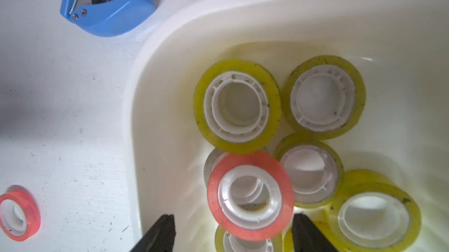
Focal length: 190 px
1. Excluding the object nearer the right edge of the view, which one remains, the yellow roll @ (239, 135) or the blue clip?
the blue clip
2. To drag the yellow roll away from the blue clip, should I pull it leftward in the picture?
no
